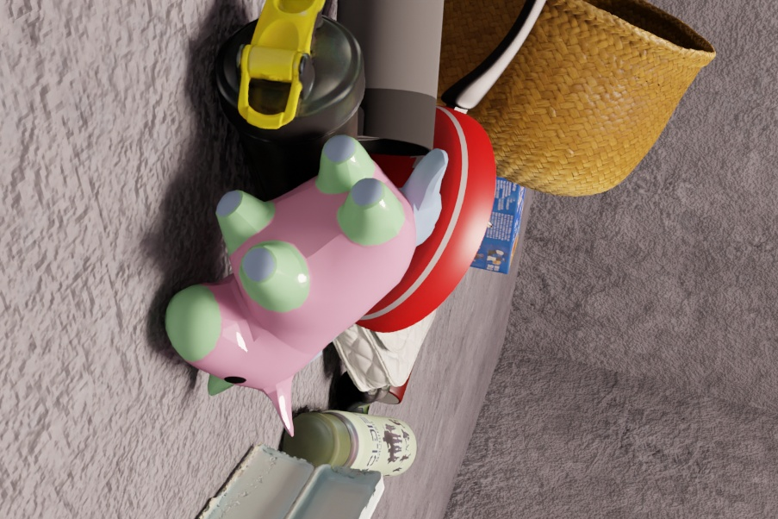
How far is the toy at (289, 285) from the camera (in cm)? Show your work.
Edges: (372, 160), (209, 394)
Actual size across the view ≈ 19.3 cm
Size in pixels = √((372 − 209)² + (394 − 160)²) = 285 px
Focal length ≈ 790 px
Distance = focal length × actual size / size in pixels = 790 × 19.3 / 285 = 53.5 cm
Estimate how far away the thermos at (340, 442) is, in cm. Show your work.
Edges: (284, 433), (416, 453)
Actual size across the view ≈ 15.6 cm
Size in pixels = √((416 − 284)² + (453 − 433)²) = 134 px
Distance = focal length × actual size / size in pixels = 790 × 15.6 / 134 = 92.0 cm
